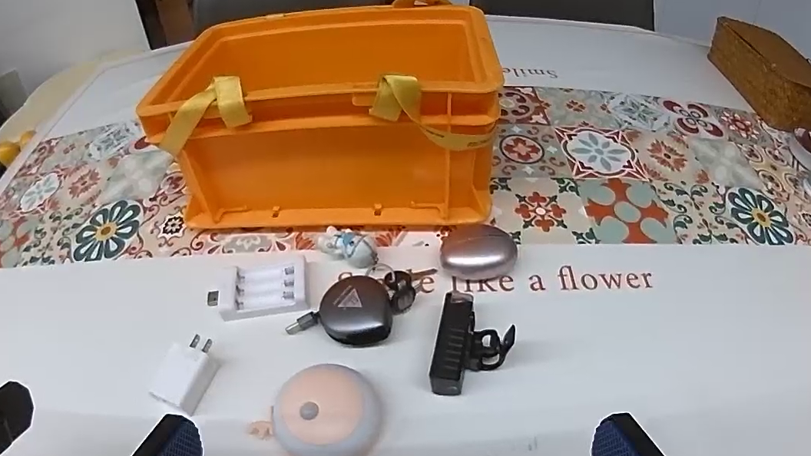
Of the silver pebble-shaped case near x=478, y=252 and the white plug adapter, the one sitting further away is the silver pebble-shaped case.
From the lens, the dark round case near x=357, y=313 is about 34 centimeters away.
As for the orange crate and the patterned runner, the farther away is the patterned runner.
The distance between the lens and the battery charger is 38 centimeters.
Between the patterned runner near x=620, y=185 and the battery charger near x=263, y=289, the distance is 37 centimeters.
